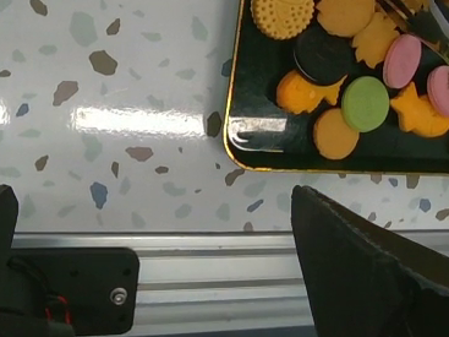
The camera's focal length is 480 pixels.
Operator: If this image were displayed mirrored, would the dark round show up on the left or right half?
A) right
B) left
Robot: B
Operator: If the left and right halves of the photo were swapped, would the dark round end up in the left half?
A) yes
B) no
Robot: A
